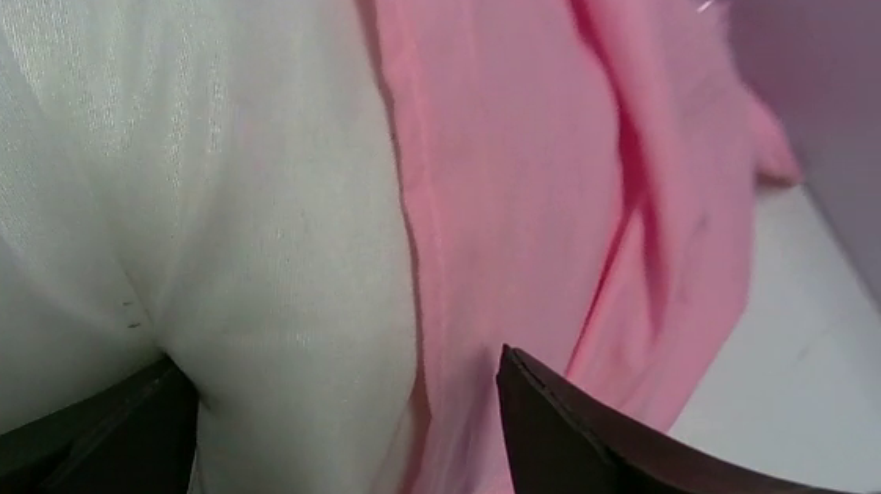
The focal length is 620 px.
Prompt: How far should the hand move laterally to line up with the pillow near [112, 143] in inches?
Response: 1.5 inches to the left

